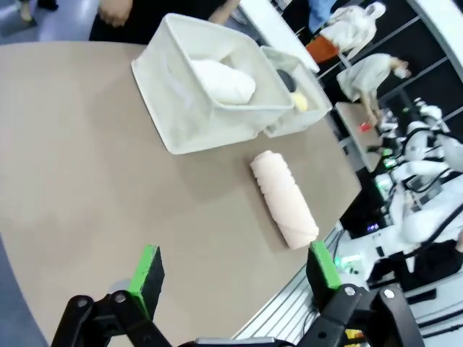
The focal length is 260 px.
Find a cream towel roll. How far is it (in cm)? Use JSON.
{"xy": [286, 204], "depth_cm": 52.4}
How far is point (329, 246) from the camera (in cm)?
95.1
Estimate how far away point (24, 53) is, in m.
0.31
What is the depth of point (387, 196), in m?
1.78
